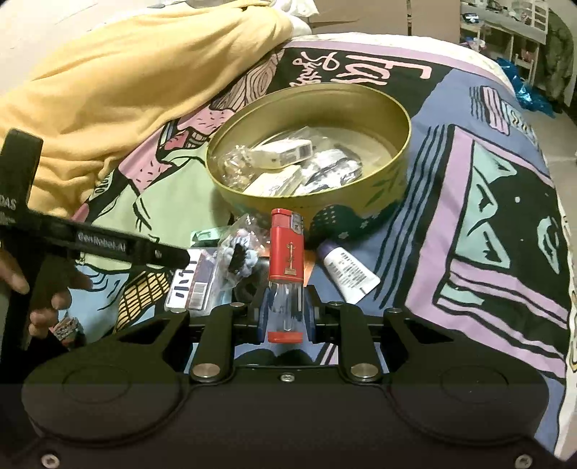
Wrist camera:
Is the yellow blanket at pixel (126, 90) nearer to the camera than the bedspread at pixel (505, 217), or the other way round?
The closer one is the bedspread.
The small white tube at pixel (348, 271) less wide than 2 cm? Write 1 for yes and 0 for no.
0
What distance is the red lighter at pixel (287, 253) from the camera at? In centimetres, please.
The camera is 14.0 cm from the red lighter at pixel (287, 253).
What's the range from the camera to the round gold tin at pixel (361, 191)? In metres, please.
Its depth is about 0.249 m.
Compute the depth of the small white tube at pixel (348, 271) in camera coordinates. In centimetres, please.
About 25.5 cm.
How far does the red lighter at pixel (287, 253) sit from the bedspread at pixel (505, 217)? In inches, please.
I get 11.5 in.
